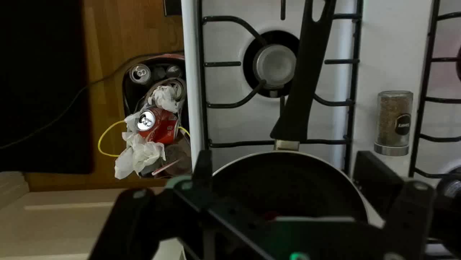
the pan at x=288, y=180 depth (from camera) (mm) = 386
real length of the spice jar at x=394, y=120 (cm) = 9.4
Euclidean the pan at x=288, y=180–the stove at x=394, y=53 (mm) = 239
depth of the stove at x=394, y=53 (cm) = 38.4
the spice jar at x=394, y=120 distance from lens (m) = 0.368
